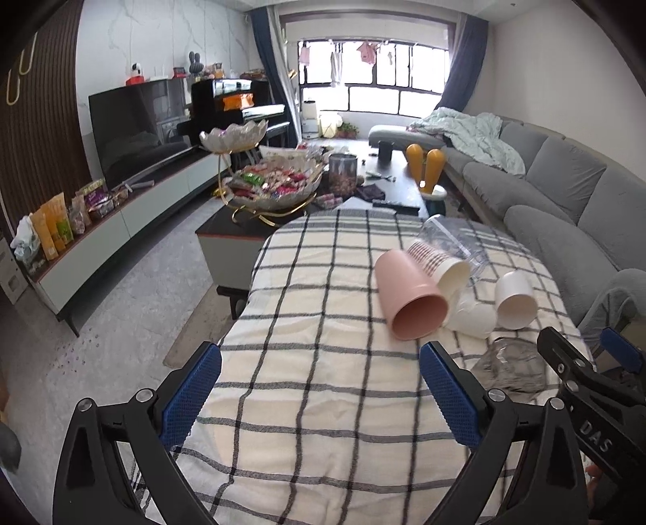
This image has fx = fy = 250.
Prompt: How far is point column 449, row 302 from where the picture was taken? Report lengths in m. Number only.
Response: 0.283

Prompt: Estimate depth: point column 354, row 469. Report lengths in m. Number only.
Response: 0.170

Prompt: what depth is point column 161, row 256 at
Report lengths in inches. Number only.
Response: 51.7

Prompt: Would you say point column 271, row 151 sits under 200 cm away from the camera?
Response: yes

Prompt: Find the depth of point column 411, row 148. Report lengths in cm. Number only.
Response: 116.4

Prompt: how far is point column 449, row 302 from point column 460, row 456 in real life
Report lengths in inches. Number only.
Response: 7.4

